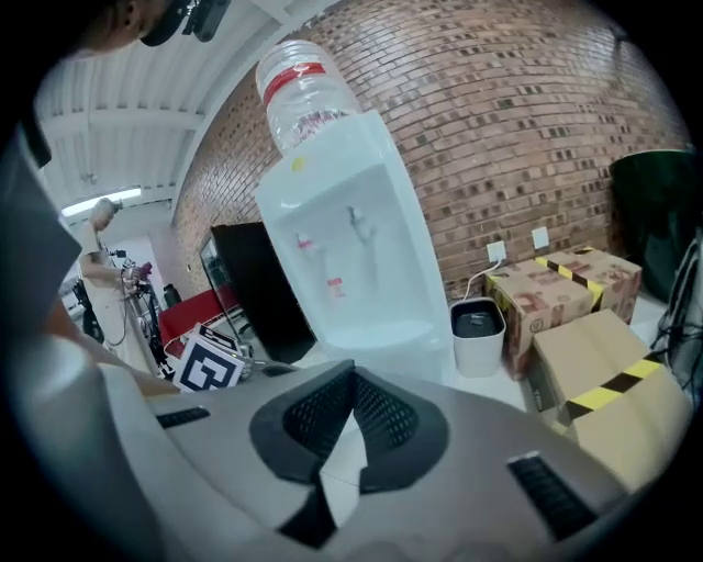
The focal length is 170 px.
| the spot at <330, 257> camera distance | 30.2 cm. |
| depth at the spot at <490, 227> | 60.3 cm. |
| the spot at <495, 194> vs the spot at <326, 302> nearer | The spot at <326, 302>. |
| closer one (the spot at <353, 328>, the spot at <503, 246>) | The spot at <353, 328>. |
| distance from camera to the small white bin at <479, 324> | 57.3 cm. |
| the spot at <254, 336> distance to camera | 90.6 cm. |
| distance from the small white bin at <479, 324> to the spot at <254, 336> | 119.3 cm. |
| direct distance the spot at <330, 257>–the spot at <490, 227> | 75.4 cm. |
